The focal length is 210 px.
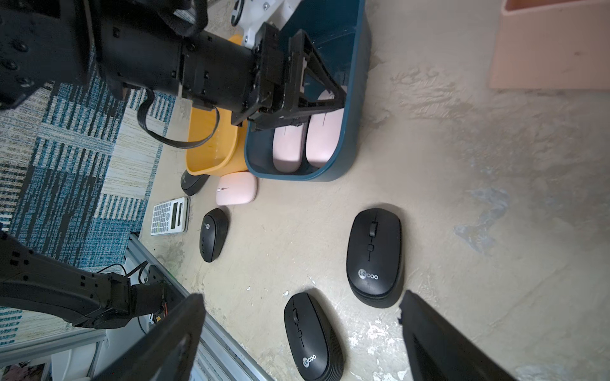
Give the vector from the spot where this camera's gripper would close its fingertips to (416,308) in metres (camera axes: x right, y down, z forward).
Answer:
(0.045, -0.006, -0.011)

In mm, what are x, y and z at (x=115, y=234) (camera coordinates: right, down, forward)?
(-591, 134, 681)

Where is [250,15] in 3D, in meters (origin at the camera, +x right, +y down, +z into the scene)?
(-0.045, -0.143, 0.189)

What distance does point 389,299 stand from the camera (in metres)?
0.218

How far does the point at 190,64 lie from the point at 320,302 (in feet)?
0.919

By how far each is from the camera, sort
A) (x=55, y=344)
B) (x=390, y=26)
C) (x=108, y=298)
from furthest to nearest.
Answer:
(x=55, y=344)
(x=108, y=298)
(x=390, y=26)

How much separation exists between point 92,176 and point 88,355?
0.524 metres

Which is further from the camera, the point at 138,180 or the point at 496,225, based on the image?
the point at 138,180

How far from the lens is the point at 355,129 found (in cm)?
26.6

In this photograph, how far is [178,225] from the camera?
506 mm

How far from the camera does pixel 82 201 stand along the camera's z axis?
609mm

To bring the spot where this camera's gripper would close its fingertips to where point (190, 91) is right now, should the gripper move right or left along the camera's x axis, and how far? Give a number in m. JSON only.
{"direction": "left", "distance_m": 0.091}

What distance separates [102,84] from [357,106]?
2.392 feet

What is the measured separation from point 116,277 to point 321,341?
0.435 m

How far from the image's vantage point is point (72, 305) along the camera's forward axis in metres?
0.338

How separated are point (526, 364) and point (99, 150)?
0.915m

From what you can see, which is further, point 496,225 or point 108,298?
point 108,298

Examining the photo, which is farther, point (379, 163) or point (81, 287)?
point (81, 287)

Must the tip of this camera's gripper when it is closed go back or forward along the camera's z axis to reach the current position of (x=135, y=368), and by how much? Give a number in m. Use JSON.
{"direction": "back", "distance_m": 0.036}

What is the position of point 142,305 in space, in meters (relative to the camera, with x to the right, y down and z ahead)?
(-0.338, 0.232, 0.455)

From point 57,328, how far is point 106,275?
43.0cm

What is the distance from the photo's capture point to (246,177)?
392 mm

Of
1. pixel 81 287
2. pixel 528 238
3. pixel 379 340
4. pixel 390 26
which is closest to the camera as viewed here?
pixel 528 238

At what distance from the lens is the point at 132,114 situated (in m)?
0.660

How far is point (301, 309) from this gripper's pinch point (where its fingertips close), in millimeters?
200

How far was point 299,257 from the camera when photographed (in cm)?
31.2

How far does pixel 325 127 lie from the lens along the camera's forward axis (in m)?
0.291
